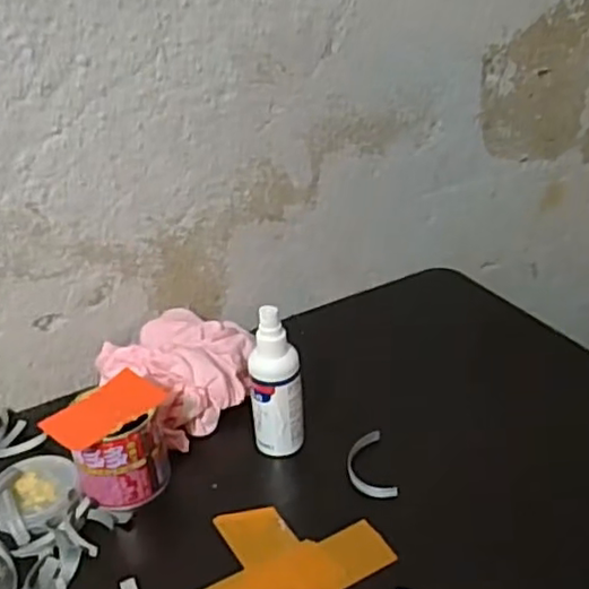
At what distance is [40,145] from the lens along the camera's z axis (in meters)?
0.569

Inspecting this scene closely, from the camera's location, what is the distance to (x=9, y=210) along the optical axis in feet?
1.898

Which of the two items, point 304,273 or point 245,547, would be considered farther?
point 304,273

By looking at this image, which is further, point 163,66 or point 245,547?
point 163,66

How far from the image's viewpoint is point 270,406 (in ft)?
1.804

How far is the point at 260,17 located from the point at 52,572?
0.457 meters

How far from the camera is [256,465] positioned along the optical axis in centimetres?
58.8

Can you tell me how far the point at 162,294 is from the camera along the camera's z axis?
0.676m

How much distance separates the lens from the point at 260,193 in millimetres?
683

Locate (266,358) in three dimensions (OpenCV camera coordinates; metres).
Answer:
(-0.020, 0.048, 0.533)

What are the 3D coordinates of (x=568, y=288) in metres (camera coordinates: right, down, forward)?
(0.392, -0.008, 0.989)

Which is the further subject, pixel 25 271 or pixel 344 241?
pixel 344 241

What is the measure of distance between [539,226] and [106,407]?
620mm

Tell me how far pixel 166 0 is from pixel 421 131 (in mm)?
300

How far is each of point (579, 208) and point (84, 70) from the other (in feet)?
2.183

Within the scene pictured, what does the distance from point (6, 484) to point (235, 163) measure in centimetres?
32.5

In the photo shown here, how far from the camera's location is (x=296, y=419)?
22.19 inches

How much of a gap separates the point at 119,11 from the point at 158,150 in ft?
0.364

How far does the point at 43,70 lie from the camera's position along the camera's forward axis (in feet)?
1.802

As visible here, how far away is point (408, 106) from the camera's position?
724mm

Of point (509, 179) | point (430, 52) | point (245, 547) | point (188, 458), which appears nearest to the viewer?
point (245, 547)

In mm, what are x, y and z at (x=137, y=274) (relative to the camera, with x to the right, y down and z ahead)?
(-139, -18, 654)

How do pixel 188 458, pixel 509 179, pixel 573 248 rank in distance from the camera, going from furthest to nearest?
1. pixel 573 248
2. pixel 509 179
3. pixel 188 458
